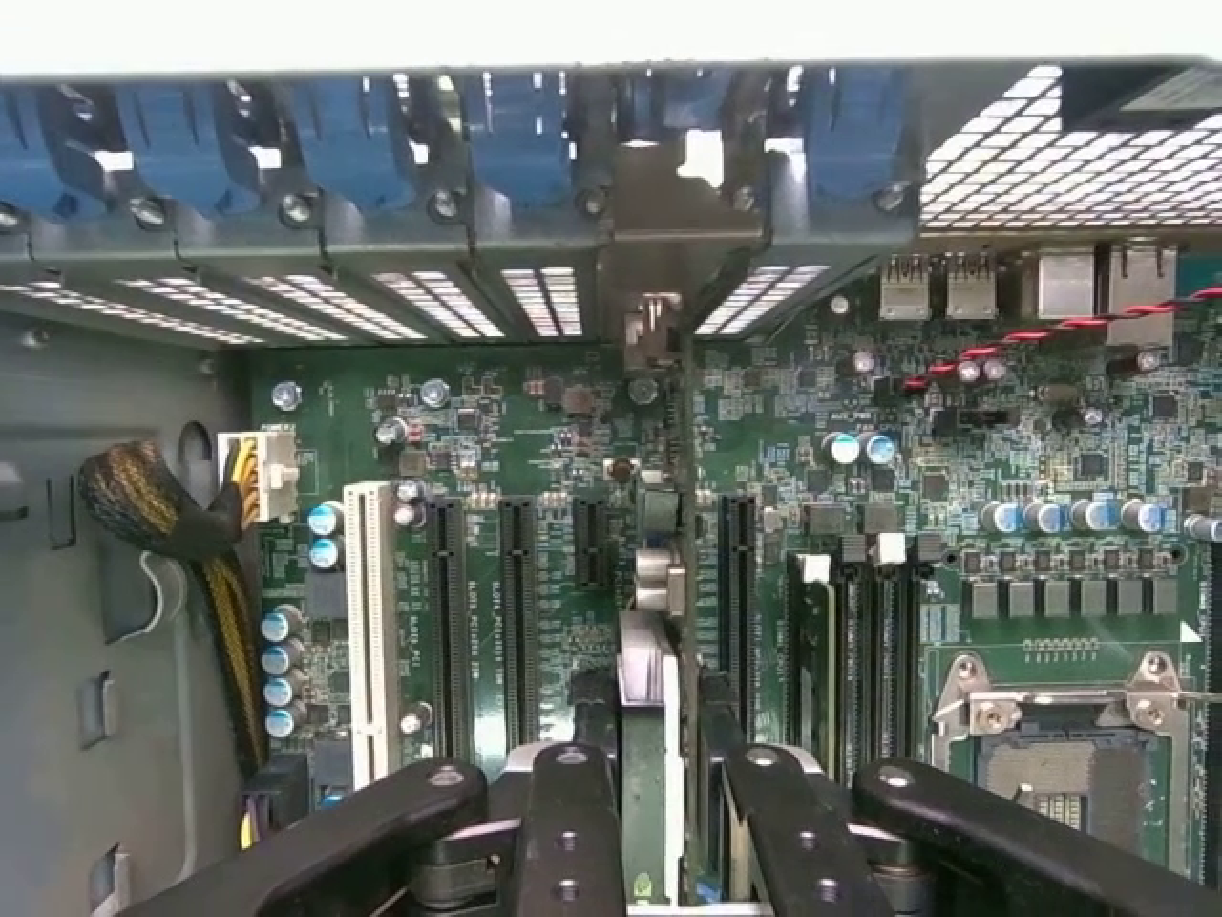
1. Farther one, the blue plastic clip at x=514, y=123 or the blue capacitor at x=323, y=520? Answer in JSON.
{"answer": "blue capacitor"}
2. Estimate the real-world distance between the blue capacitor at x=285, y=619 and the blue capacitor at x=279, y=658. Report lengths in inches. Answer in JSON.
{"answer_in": 0.4}
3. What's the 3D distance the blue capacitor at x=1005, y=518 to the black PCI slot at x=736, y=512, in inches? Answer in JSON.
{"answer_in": 3.0}
